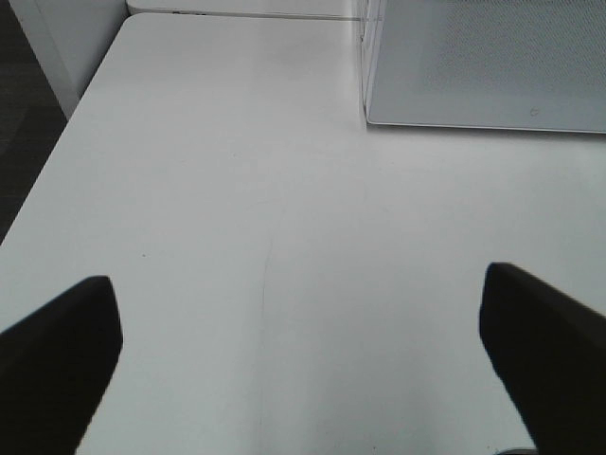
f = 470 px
Tell me how far into the scene point (414, 419) sits, measured from the camera. [cm] Leave out the unit.

33.9

Estimate the distance from the camera to point (124, 265). [cm] Leave out the unit.

41.9

Find the depth of point (138, 415). [cm] Leave out the unit.

33.9

Judge whether point (213, 15) lies more than 30 centimeters away from the camera.

Yes

Measure point (414, 419) to point (138, 415), straight line. [cm] Leave out the unit.

19.8

